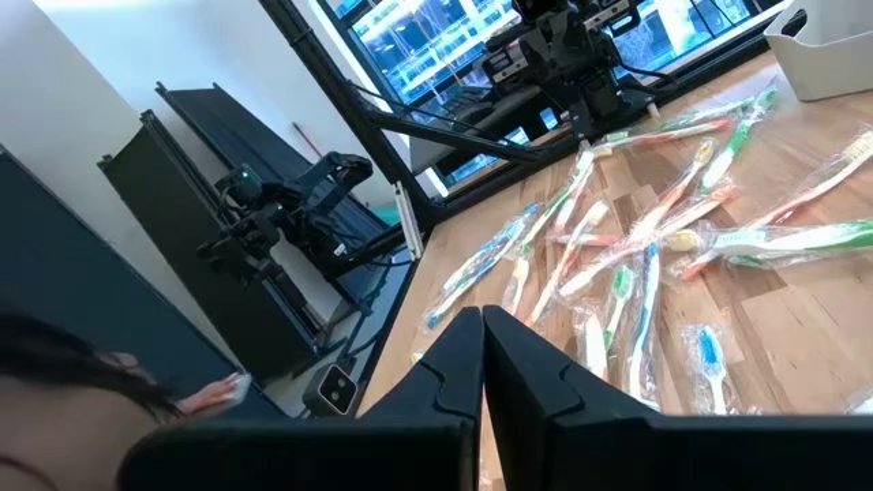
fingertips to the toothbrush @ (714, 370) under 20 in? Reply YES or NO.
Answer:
YES
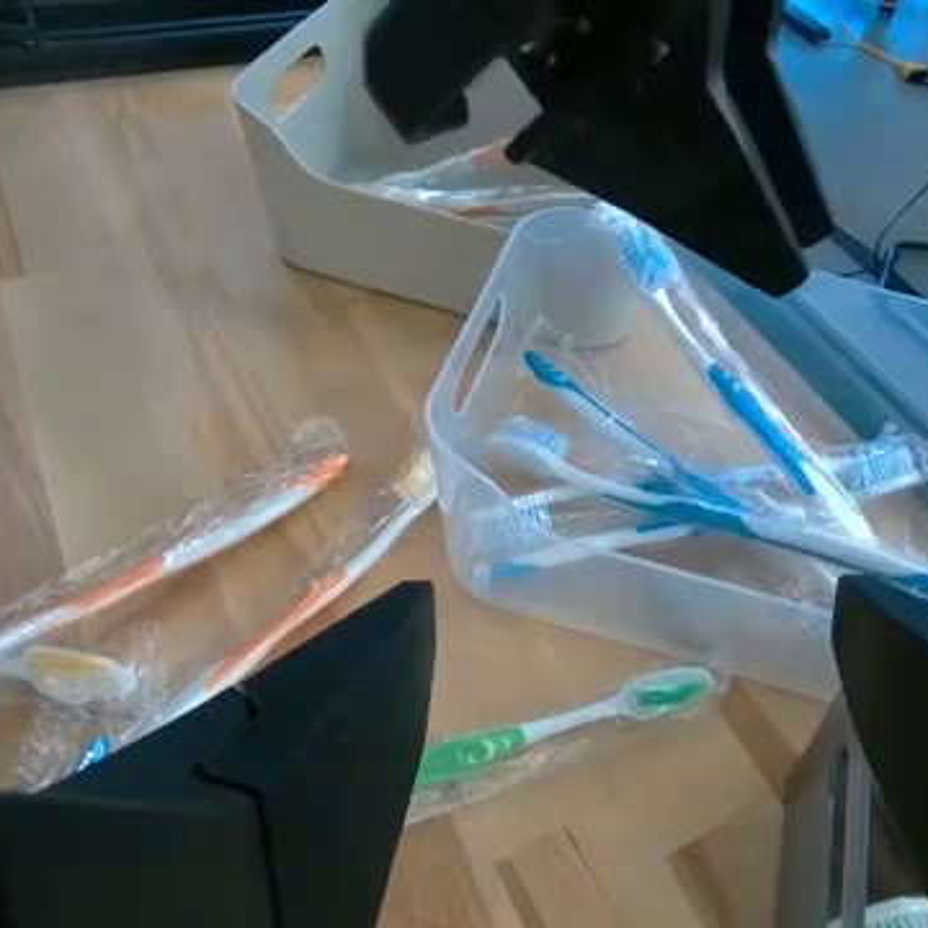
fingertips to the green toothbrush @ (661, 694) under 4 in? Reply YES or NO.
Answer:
NO
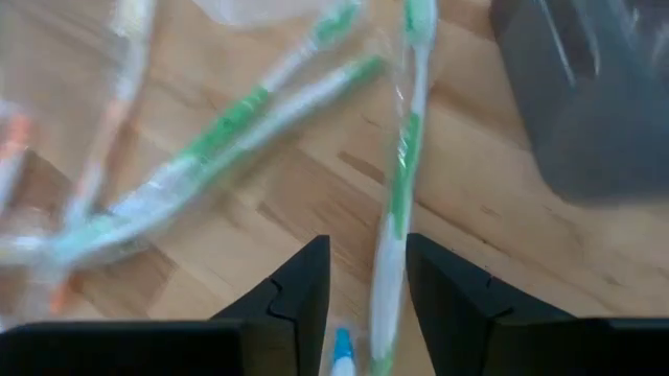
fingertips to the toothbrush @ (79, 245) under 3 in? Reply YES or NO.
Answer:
NO
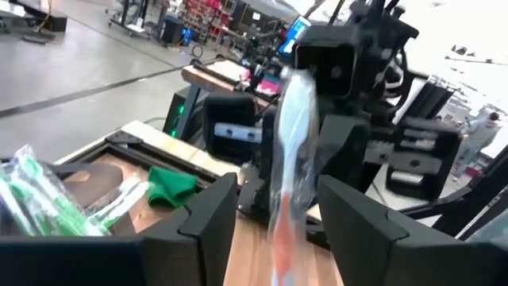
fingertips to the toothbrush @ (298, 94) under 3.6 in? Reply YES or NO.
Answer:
YES
